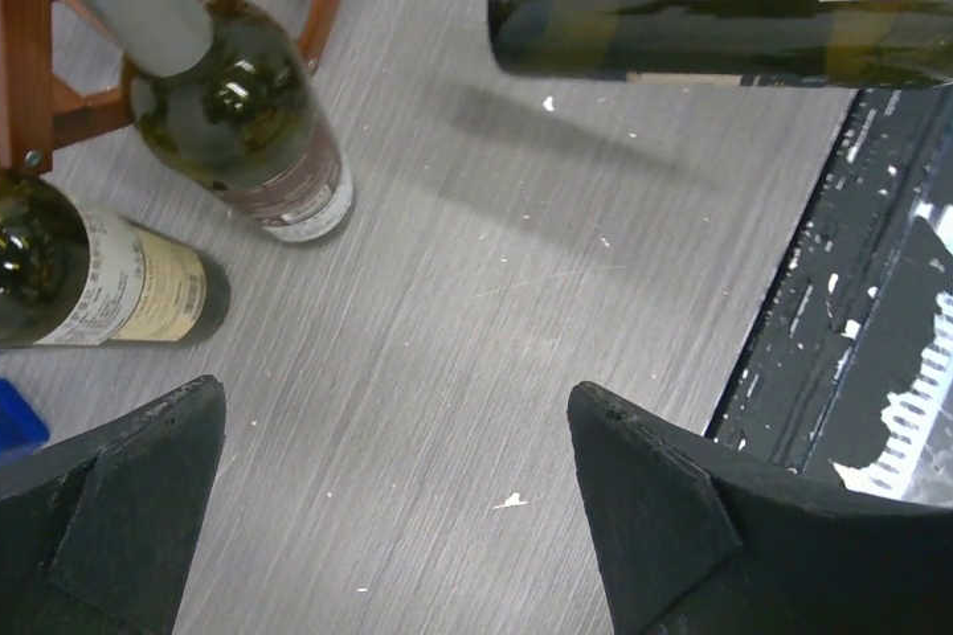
Reading the picture like a line of English text, which of the wine bottle located at x=219, y=91 or the dark bottle located at x=23, y=270 would you reach first?
(1) the wine bottle
(2) the dark bottle
2
Which side of the dark bottle located at x=23, y=270, right or left in the image, would need padding to protect it from a sideways knock against the wine bottle located at x=219, y=91?
(1) left
(2) right
2
With y measured upward from the image's bottom edge, is the y of the dark bottle located at x=23, y=270 less than the y of the wine bottle located at x=219, y=91?
(1) yes
(2) no
1
